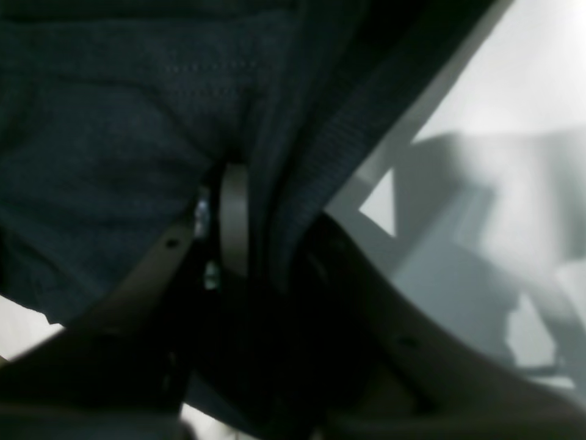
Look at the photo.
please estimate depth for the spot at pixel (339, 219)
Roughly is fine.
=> approx. 11 cm
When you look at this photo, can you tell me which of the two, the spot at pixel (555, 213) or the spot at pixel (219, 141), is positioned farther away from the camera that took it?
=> the spot at pixel (219, 141)
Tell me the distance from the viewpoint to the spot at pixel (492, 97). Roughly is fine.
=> approx. 8 cm
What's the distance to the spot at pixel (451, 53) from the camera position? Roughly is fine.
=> approx. 8 cm
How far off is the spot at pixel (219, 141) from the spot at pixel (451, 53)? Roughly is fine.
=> approx. 7 cm
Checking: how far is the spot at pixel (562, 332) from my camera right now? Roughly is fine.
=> approx. 9 cm
